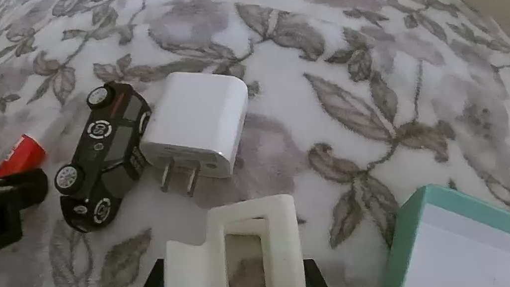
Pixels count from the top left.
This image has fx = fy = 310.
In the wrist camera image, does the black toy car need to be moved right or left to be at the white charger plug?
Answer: right
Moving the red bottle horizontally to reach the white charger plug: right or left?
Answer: right
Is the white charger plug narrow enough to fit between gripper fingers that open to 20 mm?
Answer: no
